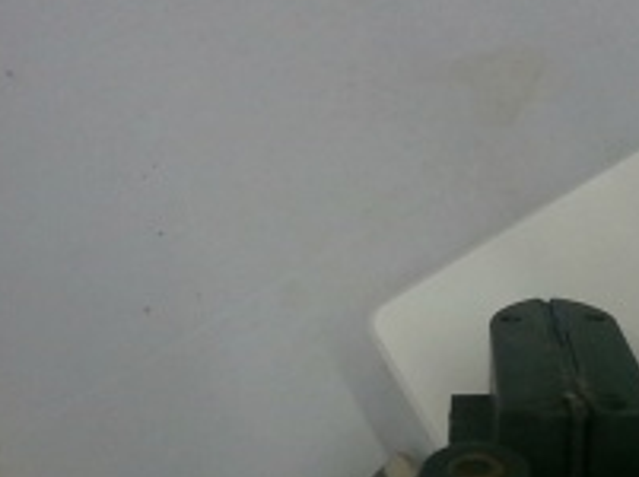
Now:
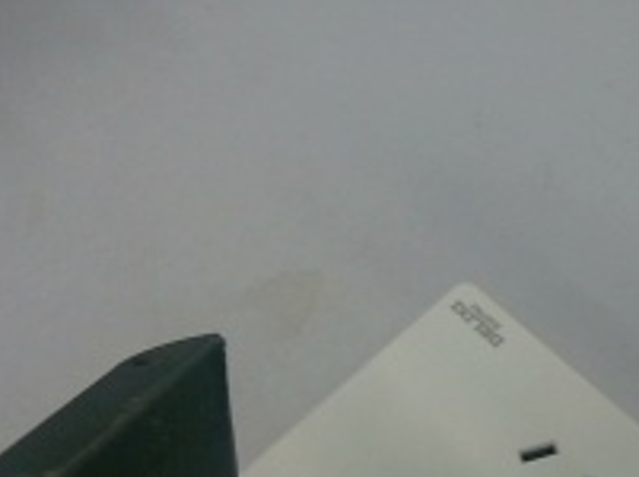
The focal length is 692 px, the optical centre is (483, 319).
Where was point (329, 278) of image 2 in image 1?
[555, 63]
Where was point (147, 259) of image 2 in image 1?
[350, 5]
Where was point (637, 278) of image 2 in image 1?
out of view
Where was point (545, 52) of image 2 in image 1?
out of view
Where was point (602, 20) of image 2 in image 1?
out of view
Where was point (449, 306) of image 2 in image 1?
out of view
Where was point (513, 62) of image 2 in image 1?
out of view
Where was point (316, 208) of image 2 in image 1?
out of view
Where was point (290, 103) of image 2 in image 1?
out of view
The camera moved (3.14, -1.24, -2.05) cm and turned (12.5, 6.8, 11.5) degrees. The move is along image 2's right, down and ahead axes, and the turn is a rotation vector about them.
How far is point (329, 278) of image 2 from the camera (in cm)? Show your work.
Match in image 1: (555, 63)
Lens distortion: small
With the camera's turn undone = (555, 63) rotated by (-12.5, -6.8, -11.5) degrees = (436, 223)
Shift in x = 436 - 329 = 107 px
Pixels from centre = 436 - 483 = -47 px
Depth = (focal length * move right - pixels from centre * move ahead) / shift = (692 * 3.14 - (-47) * (-2.05)) / 107 = (2172.88 - 96.35) / 107 = 2076.53 / 107 = 19.4 cm
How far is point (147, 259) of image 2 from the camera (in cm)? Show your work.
Match in image 1: (350, 5)
Lens distortion: small
With the camera's turn undone = (350, 5) rotated by (-12.5, -6.8, -11.5) degrees = (231, 204)
Shift in x = 231 - 147 = 84 px
Pixels from centre = 231 - 483 = -252 px
Depth = (focal length * move right - pixels from centre * move ahead) / shift = (692 * 3.14 - (-252) * (-2.05)) / 84 = (2172.88 - 516.6) / 84 = 1656.28 / 84 = 19.7 cm
